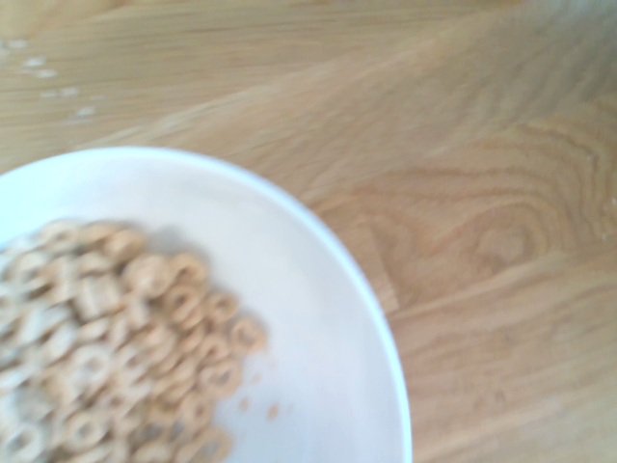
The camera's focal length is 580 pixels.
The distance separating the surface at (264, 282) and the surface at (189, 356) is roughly 3.6 centimeters.
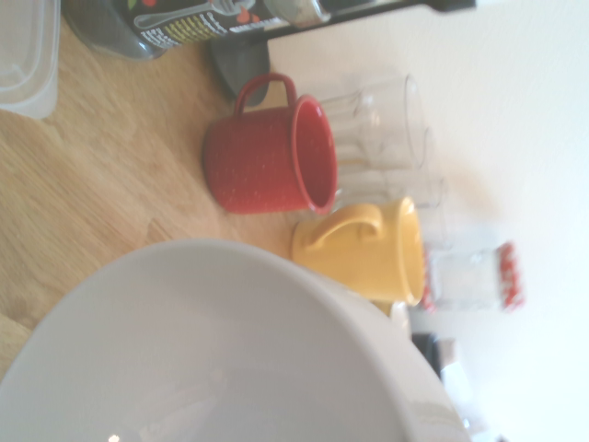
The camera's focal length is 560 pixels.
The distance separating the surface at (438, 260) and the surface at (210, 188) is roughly 37.7 centimeters.
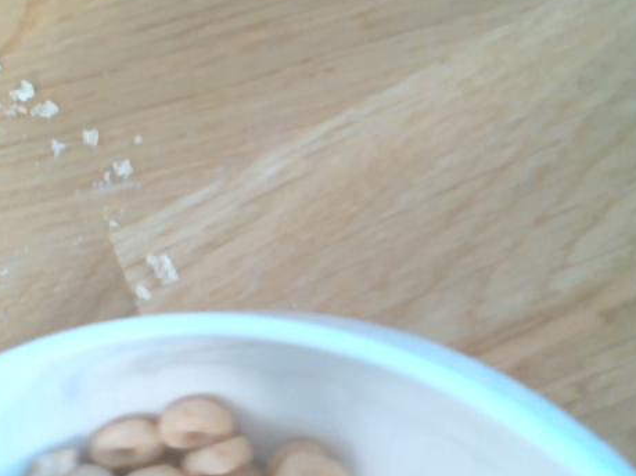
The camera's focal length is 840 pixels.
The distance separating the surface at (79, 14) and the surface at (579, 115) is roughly 11.0 centimeters.
